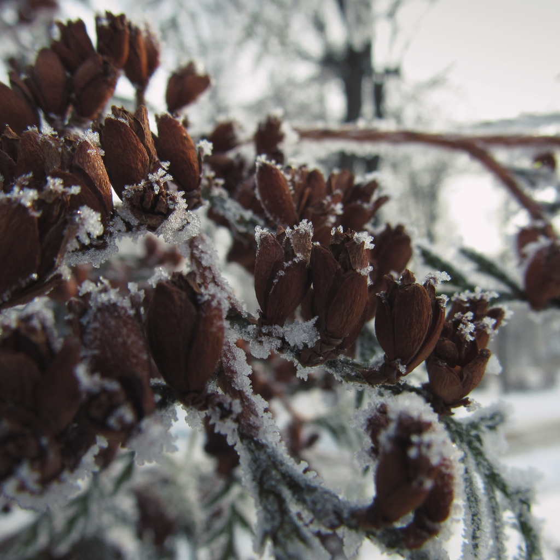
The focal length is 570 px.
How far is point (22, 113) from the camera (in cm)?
6.3
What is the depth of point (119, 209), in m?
0.053
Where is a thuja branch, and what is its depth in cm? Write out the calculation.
Pixel: (448, 144)
Edge pixels: (298, 128), (558, 144)
Size in the image = sqrt((558 - 298)**2 + (144 - 128)**2) = 260 px
Physical size ~ 4.5 cm
Distance = focal length * physical size / size in the image = 570 * 4.5 / 260 = 9.9 cm
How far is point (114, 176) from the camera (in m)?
0.054
